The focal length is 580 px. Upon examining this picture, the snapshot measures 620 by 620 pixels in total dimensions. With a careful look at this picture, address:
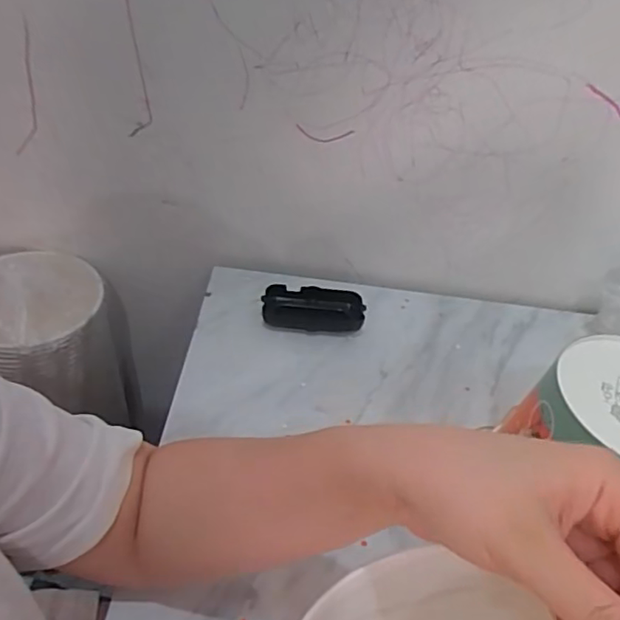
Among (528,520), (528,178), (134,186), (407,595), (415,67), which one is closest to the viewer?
(528,520)

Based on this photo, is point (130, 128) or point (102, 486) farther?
point (130, 128)

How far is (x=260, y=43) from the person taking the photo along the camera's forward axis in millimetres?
557

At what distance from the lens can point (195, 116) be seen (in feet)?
1.997

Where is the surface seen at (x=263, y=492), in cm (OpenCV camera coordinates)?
(-2.5, 10.0, 31.8)

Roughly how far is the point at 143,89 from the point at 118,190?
0.130m

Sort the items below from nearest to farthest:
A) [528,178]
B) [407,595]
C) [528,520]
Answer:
1. [528,520]
2. [407,595]
3. [528,178]

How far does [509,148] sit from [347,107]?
0.170 metres

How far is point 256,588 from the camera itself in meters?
0.434

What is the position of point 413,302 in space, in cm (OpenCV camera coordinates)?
(12.5, -0.9, 69.8)

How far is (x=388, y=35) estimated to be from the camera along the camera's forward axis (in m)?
0.533

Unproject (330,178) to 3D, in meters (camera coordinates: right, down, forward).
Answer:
(0.022, -0.145, 0.638)

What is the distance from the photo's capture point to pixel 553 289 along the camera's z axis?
0.691m

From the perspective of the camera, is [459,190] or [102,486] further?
[459,190]

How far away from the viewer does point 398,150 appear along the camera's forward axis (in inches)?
23.88

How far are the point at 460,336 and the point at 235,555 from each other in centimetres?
40.2

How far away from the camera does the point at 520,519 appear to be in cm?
22.2

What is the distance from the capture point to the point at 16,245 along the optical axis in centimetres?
74.2

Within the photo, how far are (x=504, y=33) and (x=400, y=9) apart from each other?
0.314 feet

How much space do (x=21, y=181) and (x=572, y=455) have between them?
2.210 feet

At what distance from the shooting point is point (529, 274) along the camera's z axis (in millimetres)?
682

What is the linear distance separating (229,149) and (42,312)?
270mm
